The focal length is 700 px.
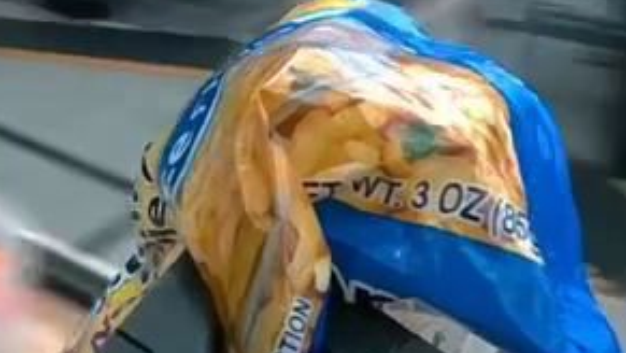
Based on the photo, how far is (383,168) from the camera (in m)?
0.079

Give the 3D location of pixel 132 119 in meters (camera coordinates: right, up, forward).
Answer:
(-0.645, 0.204, 2.435)

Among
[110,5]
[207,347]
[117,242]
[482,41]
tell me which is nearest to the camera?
[207,347]

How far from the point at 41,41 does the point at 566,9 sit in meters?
2.241

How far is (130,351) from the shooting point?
69 millimetres

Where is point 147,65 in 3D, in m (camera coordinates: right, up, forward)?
(-0.700, 0.469, 2.888)

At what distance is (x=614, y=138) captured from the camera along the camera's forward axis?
242.6 cm

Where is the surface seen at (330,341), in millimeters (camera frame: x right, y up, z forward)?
(2, -17, 77)

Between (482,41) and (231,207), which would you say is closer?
(231,207)

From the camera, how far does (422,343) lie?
0.077 meters

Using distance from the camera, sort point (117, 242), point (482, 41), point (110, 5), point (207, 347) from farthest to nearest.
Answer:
point (110, 5) → point (482, 41) → point (117, 242) → point (207, 347)

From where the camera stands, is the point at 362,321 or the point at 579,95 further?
the point at 579,95

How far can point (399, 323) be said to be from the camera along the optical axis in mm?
81

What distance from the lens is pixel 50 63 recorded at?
9.371 ft

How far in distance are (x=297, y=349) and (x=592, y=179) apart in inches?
96.49

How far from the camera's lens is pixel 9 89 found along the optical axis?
2.611 metres

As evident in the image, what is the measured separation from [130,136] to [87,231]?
0.573 meters

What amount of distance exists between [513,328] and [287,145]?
0.033 m

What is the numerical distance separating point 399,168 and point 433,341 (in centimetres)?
2.0

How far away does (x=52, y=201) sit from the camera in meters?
1.950

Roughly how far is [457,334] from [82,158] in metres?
2.227

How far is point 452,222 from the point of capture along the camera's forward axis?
0.080 metres
